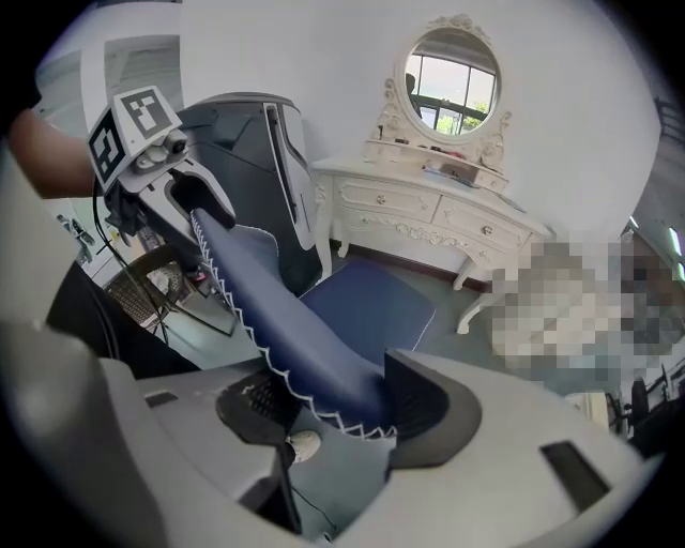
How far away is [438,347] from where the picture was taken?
2.744 feet

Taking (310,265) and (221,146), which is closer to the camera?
(221,146)

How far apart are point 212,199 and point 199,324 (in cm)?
111.9

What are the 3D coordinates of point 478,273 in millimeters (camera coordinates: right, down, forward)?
(1010, 0, 1034)

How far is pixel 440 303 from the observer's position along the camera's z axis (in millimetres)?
1050

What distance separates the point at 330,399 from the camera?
0.063 metres

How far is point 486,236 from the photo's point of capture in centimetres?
48.4

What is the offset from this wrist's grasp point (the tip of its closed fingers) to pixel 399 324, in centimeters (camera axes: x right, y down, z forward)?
(17.7, 11.2, 38.5)

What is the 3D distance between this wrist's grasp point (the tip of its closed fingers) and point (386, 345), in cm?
39.3

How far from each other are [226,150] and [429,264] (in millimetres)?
1348

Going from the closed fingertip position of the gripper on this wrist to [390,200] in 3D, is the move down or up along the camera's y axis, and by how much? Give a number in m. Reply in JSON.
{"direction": "up", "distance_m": 0.319}

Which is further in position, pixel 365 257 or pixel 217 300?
pixel 365 257

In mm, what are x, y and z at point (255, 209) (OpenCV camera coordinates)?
(-352, -248, 549)

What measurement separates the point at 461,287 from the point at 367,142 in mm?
1196

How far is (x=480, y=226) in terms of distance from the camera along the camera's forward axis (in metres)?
0.479

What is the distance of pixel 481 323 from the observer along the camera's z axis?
3.023 ft

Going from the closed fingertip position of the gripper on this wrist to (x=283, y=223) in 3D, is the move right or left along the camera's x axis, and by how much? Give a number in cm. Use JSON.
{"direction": "left", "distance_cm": 29.0}

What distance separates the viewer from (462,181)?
556mm

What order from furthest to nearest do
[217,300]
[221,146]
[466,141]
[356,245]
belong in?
[356,245] > [217,300] > [466,141] > [221,146]

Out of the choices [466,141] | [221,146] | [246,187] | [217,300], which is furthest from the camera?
[217,300]

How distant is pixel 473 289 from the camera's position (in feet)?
3.697

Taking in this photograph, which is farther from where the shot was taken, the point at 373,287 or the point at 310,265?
the point at 310,265

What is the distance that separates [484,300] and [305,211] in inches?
41.99

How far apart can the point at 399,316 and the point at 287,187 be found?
70.3cm

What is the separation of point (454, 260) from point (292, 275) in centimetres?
112.5

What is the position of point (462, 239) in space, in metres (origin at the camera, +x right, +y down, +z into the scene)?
(0.450, -0.133, 0.541)

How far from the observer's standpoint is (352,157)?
655 millimetres
